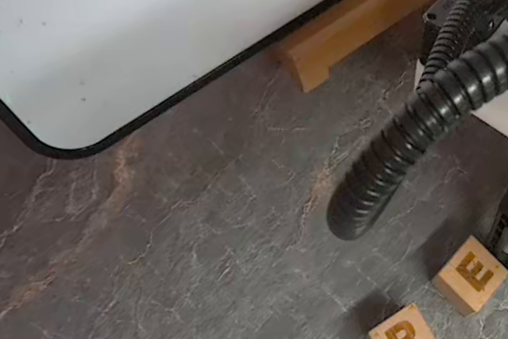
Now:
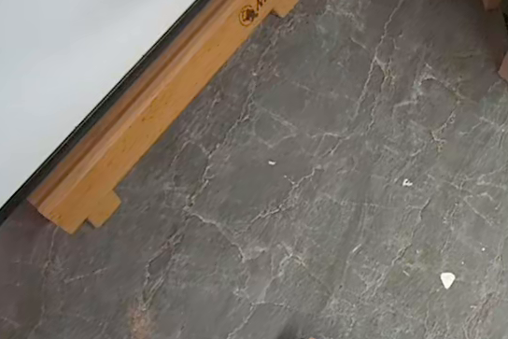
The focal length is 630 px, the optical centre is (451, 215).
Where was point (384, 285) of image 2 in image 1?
out of view
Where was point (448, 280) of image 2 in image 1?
out of view
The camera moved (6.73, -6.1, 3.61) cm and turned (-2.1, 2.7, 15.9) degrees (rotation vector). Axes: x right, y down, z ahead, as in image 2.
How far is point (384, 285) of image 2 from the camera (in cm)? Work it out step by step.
Same point in image 1: out of view, so can't triangulate
Depth ≈ 36.2 cm
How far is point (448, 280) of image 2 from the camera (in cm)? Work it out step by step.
Same point in image 1: out of view, so can't triangulate
Depth ≈ 36.9 cm
